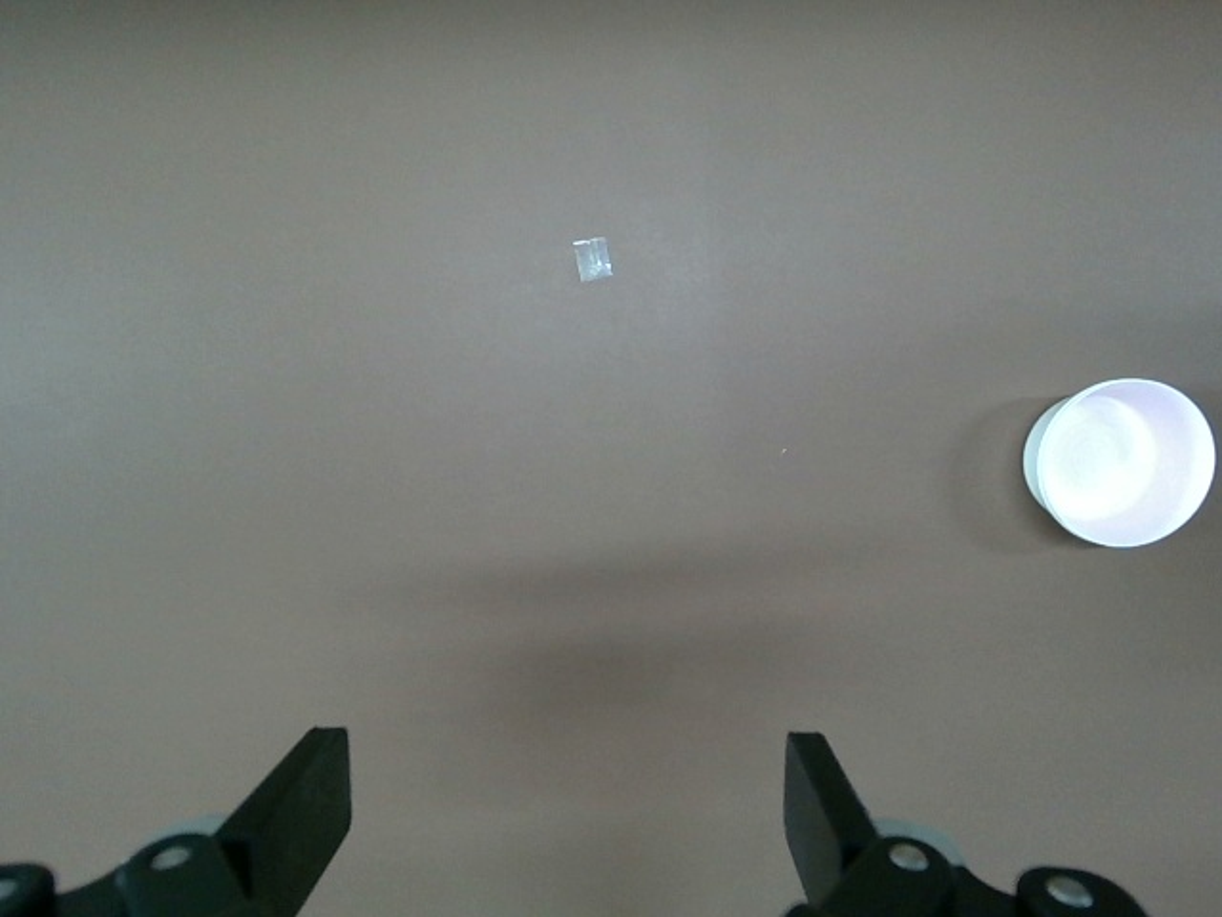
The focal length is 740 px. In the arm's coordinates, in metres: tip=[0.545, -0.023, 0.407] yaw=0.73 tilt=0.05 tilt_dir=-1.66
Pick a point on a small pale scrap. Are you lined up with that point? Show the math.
Small pale scrap: pixel (592, 253)
Where the gripper would land: (624, 482)
Gap right in the picture ≈ -0.020 m
Gap up in the picture ≈ 0.170 m
Picture right, in the arm's axes = (cos(yaw), sin(yaw)) = (cos(0.73), sin(0.73)) = (0.745, 0.667)
Picture up, in the arm's axes = (-sin(yaw), cos(yaw)) = (-0.667, 0.745)
Move = gap right * picture right + gap up * picture up = -0.020 * (0.745, 0.667) + 0.170 * (-0.667, 0.745) = (-0.128, 0.113) m
New position = tip + move = (0.545, -0.023) + (-0.128, 0.113) = (0.417, 0.090) m
Length of the move = sqrt((-0.128)^2 + 0.113^2) = 0.171 m
Lined up (within 0.02 m)? 0.171 >= 0.02, so no
